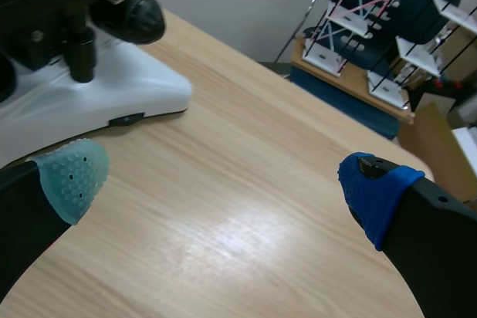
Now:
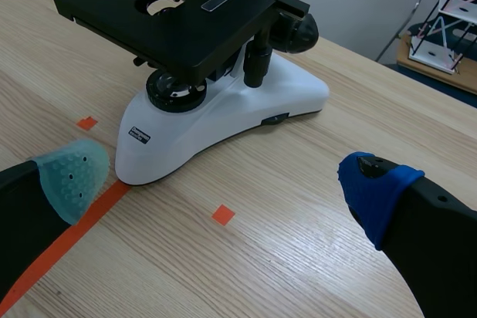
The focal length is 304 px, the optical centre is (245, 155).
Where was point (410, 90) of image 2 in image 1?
[284, 92]
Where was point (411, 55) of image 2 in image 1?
[304, 57]
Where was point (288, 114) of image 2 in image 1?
[143, 114]
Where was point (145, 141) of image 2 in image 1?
out of view
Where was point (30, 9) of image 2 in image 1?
out of view
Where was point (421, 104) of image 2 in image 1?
[293, 107]
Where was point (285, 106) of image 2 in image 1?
[136, 105]
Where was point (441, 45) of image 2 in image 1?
[330, 49]
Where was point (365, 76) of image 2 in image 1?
[241, 74]
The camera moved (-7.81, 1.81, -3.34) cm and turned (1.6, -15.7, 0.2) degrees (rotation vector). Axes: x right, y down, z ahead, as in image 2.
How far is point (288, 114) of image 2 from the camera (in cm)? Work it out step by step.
Same point in image 1: (143, 114)
Lens distortion: small
Without the rotation = (143, 114) rotated by (-1.6, 15.7, -0.2) degrees = (230, 125)
Disparity in x = 230 − 288 = -58 px
Pixels from centre = 230 − 245 = -15 px
Depth = (focal length × move right − pixels from centre × move ahead) ÷ disparity = (304 × (-7.81) − (-15) × (-3.34)) ÷ (-58) = (-2374.24 − 50.1) ÷ (-58) = -2424.34 ÷ (-58) = 41.8 cm
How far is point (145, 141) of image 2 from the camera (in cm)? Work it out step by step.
Same point in image 1: out of view, so can't triangulate
Depth ≈ 31.6 cm
